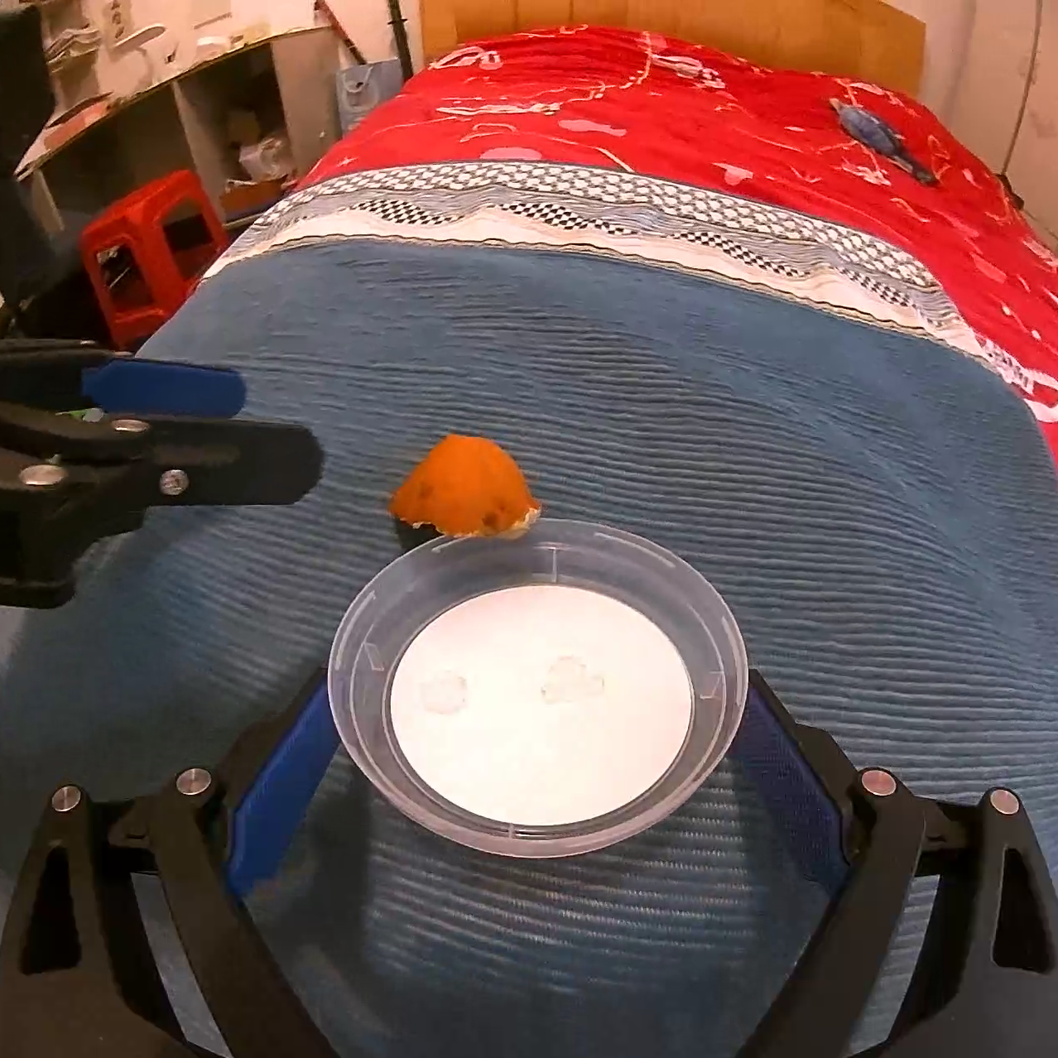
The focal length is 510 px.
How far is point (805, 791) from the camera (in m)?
0.073
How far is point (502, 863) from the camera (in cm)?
10.5
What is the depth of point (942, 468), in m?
0.187
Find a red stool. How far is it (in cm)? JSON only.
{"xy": [152, 249], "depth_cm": 81.5}
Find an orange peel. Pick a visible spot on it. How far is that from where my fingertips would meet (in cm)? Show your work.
Where the fingertips would meet: at (541, 674), depth ≈ 12.9 cm
Orange peel: at (463, 489), depth ≈ 14.2 cm
Ahead = object depth - fingertip depth = 14.2 - 12.9 = 1.3 cm
Right of the fingertips ≈ -2.2 cm
Down from the fingertips ≈ -4.9 cm
Total distance = √(ahead² + right² + down²) = √(1.3² + (-2.2)² + (-4.9)²) = 5.5 cm
